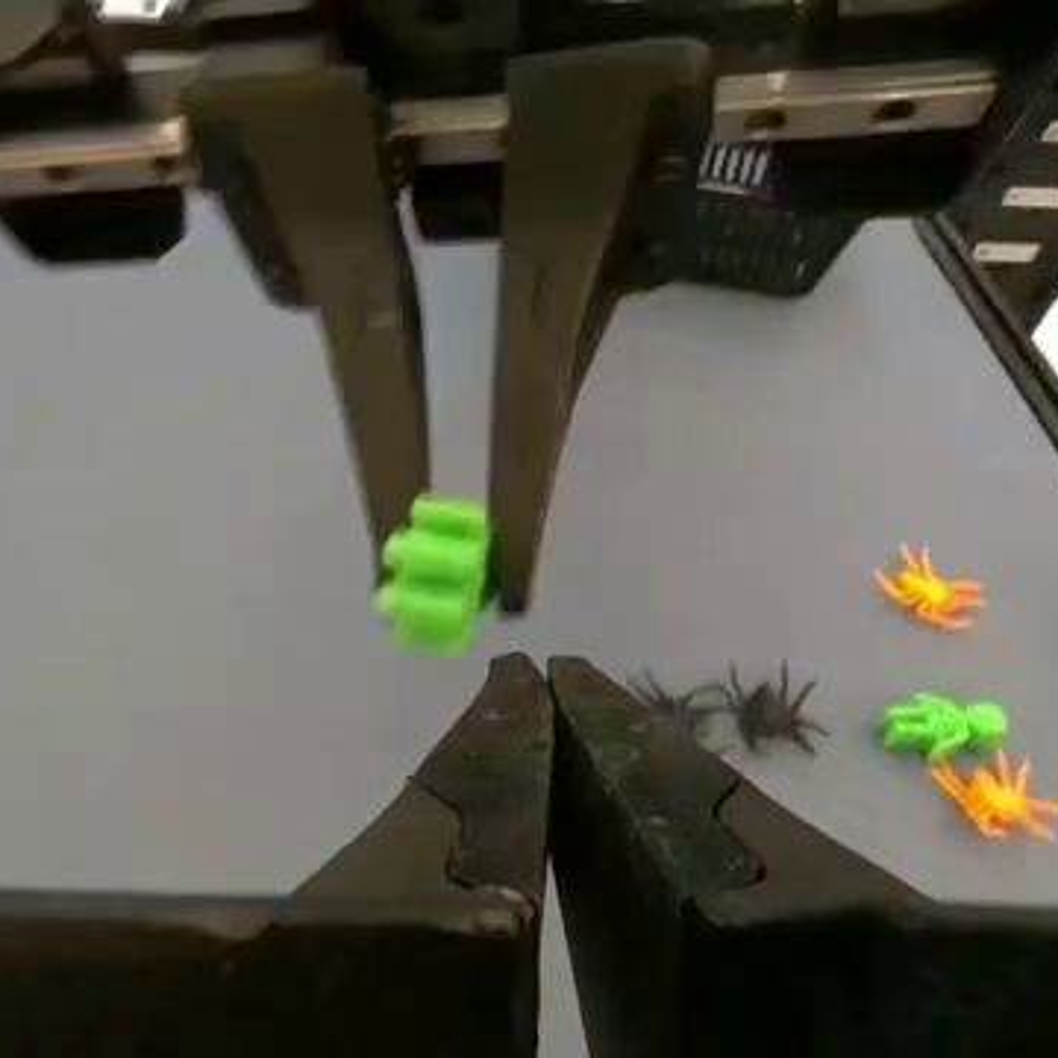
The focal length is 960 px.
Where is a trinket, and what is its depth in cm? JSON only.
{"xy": [436, 574], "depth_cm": 13.2}
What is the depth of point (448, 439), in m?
0.35
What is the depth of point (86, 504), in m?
0.33
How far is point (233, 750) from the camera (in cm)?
26.8
